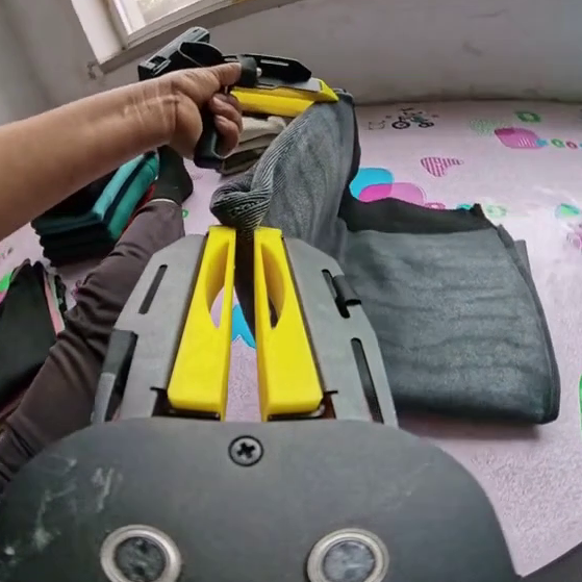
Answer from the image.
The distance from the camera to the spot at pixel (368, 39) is 89.9 centimetres.
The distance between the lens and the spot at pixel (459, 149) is 81.3 centimetres.
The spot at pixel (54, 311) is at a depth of 66.4 centimetres.
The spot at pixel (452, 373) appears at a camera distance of 41.8 centimetres.
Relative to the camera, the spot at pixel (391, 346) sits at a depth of 46.9 centimetres.
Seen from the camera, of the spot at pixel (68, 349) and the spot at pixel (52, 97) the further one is the spot at pixel (52, 97).
